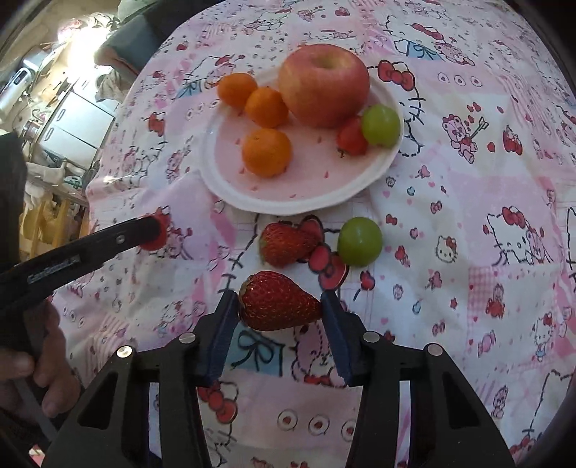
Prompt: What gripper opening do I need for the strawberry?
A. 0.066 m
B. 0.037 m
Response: B

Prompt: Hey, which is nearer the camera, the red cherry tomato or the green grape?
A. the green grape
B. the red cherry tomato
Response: A

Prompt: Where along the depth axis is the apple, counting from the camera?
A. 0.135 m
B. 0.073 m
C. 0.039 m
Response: A

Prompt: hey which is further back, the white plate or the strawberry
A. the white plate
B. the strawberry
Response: A

